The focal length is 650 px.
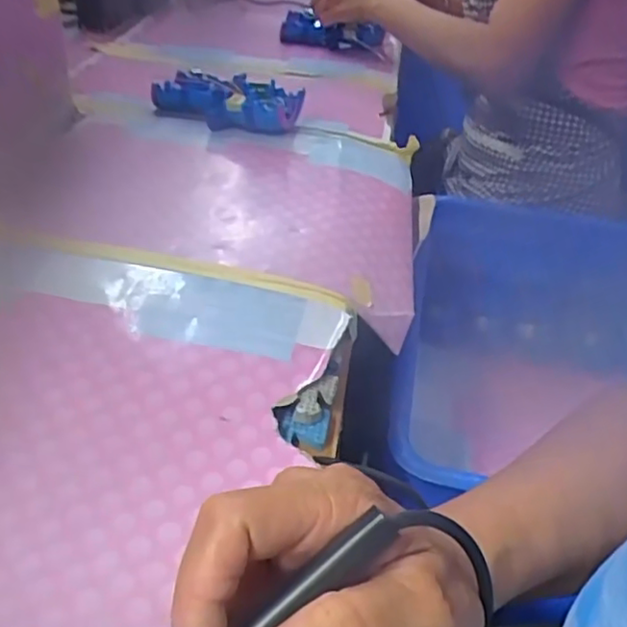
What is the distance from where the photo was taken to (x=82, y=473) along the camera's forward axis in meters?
0.353

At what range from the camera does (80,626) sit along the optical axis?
0.290 m

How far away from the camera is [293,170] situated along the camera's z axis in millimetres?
621

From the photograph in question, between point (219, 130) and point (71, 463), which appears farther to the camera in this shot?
point (219, 130)

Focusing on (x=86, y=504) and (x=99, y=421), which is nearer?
(x=86, y=504)

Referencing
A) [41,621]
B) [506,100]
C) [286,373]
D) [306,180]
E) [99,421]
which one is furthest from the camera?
[506,100]

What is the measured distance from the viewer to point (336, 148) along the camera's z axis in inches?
26.44

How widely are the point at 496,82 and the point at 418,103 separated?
15.7 cm

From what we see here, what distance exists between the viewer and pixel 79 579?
12.10 inches

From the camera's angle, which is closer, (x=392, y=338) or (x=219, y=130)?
(x=392, y=338)

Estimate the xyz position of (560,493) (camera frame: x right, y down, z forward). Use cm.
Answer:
(11.9, 8.7, 31.5)

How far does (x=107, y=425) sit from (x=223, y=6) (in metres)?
0.941

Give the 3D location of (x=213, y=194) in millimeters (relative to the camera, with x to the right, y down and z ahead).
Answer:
(-89, -105, 578)

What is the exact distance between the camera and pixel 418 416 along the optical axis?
2.421ft

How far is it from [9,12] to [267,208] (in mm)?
264

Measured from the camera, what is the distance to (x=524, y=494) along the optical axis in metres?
0.312

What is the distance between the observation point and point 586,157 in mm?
936

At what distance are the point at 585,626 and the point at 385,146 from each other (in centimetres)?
55.0

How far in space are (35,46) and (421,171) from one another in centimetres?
75.6

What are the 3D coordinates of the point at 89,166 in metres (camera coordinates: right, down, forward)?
(-0.204, -0.134, 0.596)

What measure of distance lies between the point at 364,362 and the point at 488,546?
0.791 ft

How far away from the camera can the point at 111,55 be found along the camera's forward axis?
87.3 cm

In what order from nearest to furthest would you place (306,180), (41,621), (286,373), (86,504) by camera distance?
(41,621) → (86,504) → (286,373) → (306,180)
